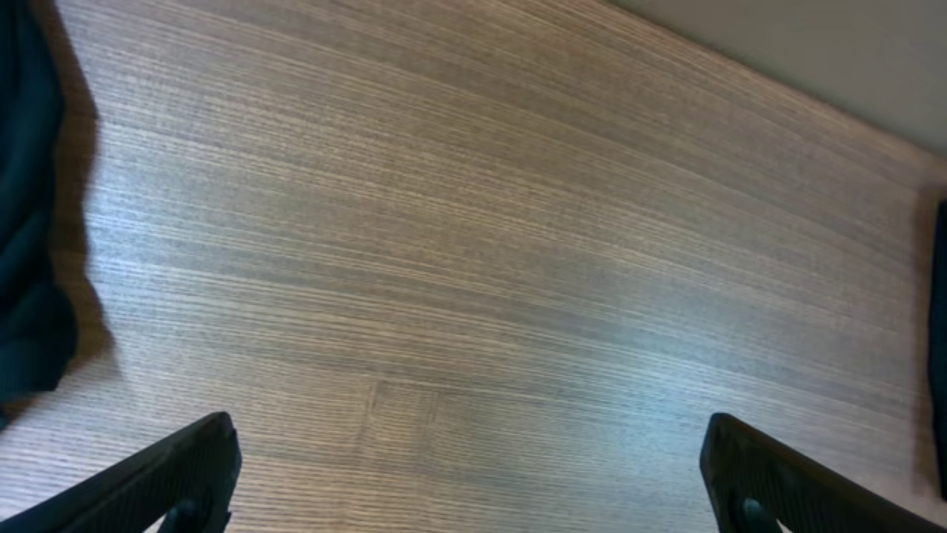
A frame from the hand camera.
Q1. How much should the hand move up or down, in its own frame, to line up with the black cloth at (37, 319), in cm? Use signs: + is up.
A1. -4.0

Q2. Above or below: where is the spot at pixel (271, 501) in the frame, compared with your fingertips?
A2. Below.

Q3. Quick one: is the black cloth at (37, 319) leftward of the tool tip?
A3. Yes.

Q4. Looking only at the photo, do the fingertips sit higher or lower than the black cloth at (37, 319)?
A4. Lower.

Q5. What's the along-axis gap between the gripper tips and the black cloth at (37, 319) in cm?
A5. 10.7

